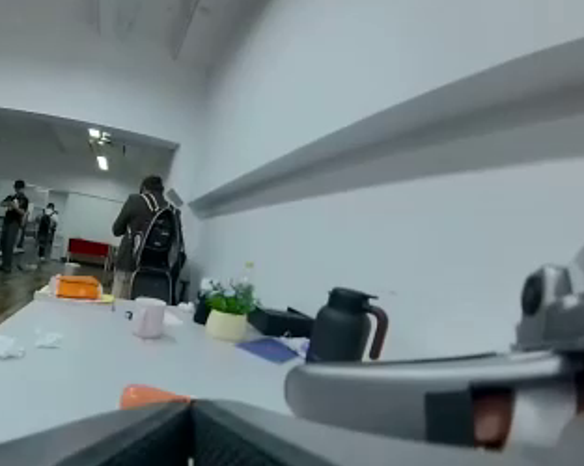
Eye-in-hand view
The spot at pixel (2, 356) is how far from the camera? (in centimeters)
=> 24.7 cm, roughly.
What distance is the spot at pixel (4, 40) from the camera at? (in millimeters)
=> 1389 mm.
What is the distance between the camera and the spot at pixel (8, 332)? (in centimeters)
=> 32.5 cm.
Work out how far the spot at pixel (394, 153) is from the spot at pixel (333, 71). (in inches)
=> Best guess: 15.2 in.
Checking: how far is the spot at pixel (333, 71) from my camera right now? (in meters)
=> Somewhere near 1.050 m.
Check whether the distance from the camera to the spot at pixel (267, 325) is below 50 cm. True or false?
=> false
